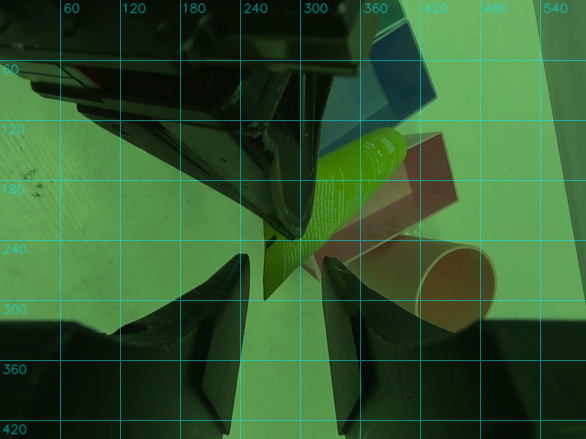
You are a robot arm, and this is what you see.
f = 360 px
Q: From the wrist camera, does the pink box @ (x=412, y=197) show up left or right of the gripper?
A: right
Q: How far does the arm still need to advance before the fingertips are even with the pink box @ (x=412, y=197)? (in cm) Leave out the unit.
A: 19.5
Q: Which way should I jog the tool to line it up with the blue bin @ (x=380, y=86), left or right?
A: right
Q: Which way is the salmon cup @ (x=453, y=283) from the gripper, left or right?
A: right
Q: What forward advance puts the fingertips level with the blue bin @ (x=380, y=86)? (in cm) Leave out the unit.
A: 26.9
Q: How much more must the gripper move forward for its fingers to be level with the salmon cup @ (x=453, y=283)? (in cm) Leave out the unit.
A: 9.1
